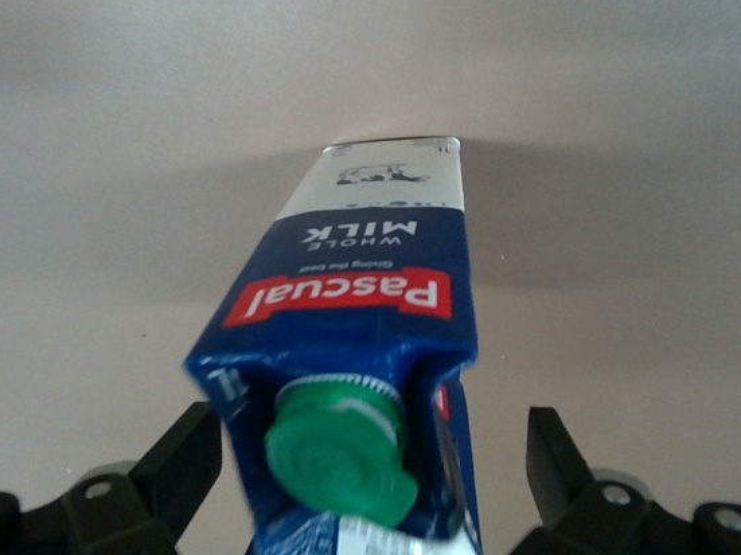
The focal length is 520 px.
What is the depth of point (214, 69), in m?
0.27
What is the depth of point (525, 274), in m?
0.31
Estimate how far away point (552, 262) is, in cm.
30.7
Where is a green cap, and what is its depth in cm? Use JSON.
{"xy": [336, 440], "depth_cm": 10.8}
